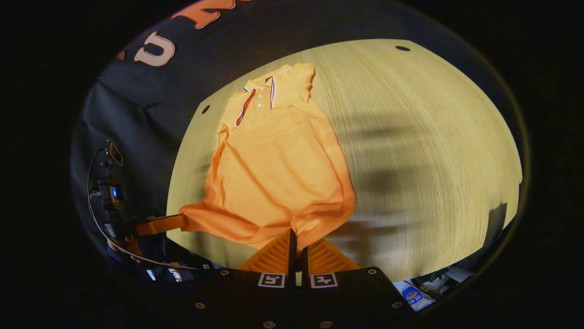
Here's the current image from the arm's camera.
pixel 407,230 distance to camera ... 12.8 cm
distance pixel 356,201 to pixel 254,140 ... 21.9 cm
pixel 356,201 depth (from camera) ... 17.4 cm
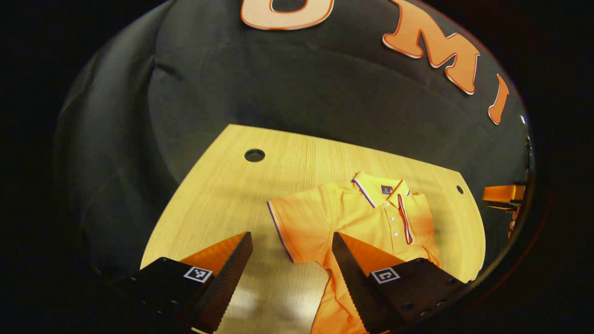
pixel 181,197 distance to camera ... 28.4 cm
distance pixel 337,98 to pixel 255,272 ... 50.4 cm
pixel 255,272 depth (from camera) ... 20.6 cm
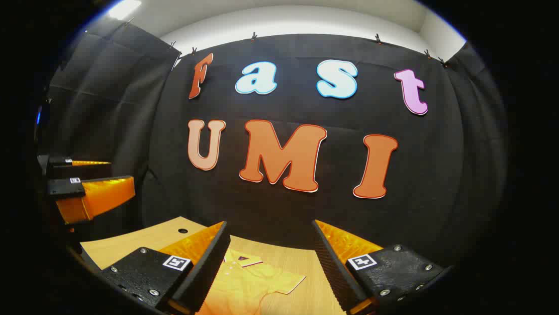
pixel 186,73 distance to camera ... 76.1 cm
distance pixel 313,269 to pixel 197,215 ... 67.6 cm
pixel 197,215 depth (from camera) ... 77.0 cm
